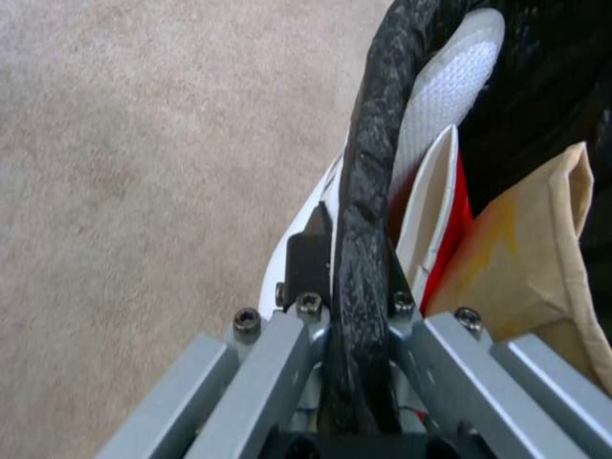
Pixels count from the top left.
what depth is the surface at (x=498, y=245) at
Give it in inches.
Around 5.4 inches.
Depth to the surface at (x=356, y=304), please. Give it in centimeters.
Around 9.0 centimeters.
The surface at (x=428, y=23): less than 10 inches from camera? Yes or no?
Yes.
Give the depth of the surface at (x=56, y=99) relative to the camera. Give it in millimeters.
Around 505 millimeters.
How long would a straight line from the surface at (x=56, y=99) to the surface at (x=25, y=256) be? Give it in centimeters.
Around 21.5 centimeters.
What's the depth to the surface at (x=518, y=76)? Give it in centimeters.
Around 16.5 centimeters.
